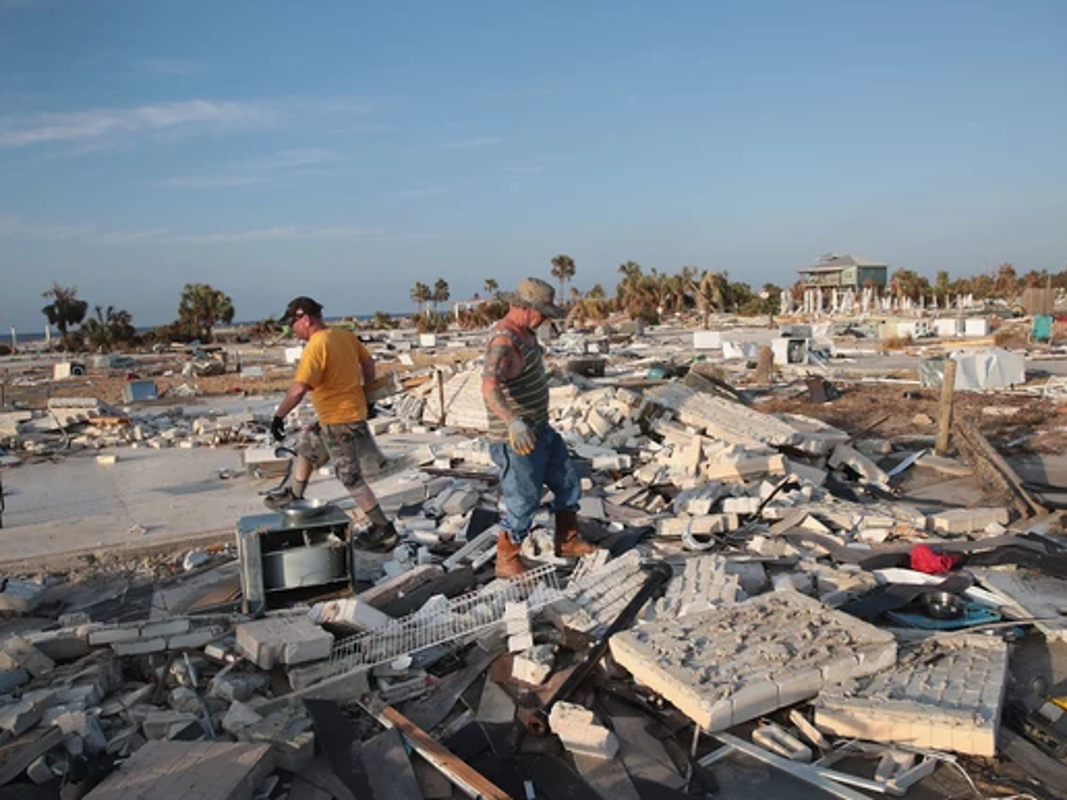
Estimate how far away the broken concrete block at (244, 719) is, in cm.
355.5
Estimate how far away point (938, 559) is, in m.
5.32
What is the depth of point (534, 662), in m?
3.99
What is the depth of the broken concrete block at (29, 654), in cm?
413.7
